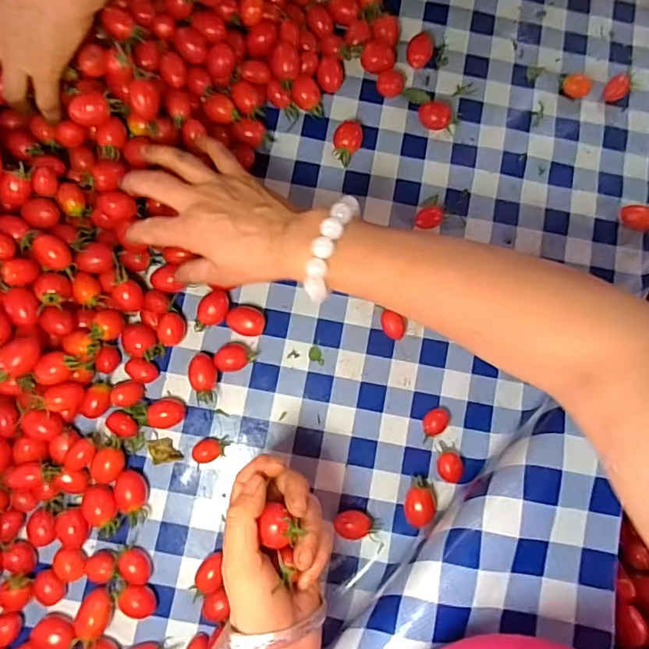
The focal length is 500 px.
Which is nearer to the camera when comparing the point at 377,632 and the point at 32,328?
the point at 377,632

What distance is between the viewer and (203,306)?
1.446 ft

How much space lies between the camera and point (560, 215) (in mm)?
487

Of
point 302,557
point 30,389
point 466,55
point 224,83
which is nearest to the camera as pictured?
point 302,557

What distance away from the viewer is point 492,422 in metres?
0.45

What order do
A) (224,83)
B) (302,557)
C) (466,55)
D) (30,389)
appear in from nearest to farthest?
(302,557) → (30,389) → (224,83) → (466,55)

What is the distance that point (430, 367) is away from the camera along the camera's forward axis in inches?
17.94

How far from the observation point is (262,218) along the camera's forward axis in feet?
1.19

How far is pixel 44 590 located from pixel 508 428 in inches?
16.09

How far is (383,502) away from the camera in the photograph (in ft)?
1.43

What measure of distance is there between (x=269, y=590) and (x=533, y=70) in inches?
20.84

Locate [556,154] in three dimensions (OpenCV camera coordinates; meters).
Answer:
(0.231, -0.169, 0.497)

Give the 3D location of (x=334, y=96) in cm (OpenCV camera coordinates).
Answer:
(1.0, -22.6, 49.5)

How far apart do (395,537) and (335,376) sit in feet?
0.48

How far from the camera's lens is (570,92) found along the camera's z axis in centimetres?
50.4

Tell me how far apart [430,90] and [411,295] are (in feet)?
0.95

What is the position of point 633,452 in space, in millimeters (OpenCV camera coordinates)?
(152, 63, 246)

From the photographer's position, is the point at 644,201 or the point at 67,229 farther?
the point at 644,201

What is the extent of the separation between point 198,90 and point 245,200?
0.15 meters

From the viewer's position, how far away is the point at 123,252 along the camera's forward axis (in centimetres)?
44.3

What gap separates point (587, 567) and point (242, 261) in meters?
0.32

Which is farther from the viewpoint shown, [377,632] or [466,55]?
[466,55]

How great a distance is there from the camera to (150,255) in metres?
0.46
